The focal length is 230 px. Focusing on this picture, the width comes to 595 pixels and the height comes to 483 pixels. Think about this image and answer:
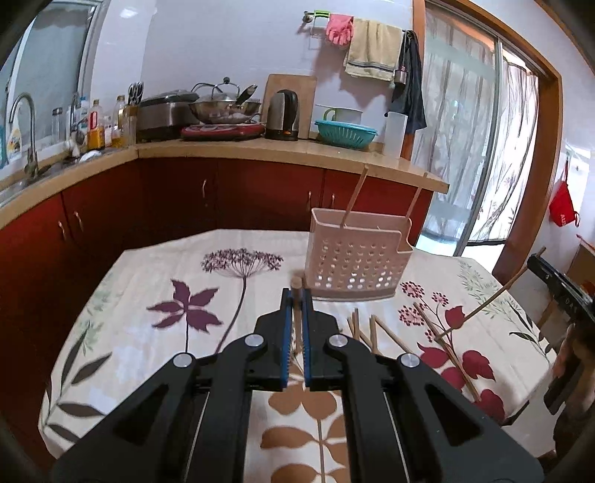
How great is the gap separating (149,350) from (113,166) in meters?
0.681

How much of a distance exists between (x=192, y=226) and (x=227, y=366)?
0.846 meters

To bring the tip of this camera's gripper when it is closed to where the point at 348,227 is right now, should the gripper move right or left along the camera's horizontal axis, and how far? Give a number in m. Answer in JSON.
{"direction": "right", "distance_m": 0.074}

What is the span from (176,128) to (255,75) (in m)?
0.522

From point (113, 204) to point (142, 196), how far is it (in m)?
0.169

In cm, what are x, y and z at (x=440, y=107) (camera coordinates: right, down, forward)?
(96.2, -88.9, 111.6)

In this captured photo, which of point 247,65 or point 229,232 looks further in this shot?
point 247,65

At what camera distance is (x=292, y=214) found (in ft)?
2.472

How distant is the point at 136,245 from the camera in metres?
0.781

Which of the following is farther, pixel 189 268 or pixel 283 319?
pixel 189 268

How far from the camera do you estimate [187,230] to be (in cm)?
82.8

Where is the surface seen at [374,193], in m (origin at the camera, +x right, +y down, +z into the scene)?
(0.244, -0.147, 0.682)

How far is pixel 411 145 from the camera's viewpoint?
3.446 ft

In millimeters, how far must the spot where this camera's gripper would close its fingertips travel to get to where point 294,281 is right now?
301

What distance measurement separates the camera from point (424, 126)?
3.187 ft

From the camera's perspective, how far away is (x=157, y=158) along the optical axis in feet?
2.282

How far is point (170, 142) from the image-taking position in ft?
2.431

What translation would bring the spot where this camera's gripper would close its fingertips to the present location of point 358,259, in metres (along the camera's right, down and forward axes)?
(0.098, -0.003, 0.224)

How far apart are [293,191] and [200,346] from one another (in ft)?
1.798

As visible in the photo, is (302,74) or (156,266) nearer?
(156,266)

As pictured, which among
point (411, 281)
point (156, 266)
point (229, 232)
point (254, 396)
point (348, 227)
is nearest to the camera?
point (254, 396)

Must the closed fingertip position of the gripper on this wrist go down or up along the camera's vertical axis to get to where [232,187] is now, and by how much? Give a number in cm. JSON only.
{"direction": "up", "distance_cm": 21.1}

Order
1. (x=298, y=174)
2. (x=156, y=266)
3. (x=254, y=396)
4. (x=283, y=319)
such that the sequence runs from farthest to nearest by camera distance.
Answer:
(x=298, y=174) > (x=156, y=266) > (x=254, y=396) > (x=283, y=319)

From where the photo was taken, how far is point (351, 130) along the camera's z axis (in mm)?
844

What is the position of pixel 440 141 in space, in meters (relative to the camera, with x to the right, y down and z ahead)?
(0.978, -0.671, 1.235)

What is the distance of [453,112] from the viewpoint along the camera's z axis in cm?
110.7

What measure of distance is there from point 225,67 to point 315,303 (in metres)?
1.300
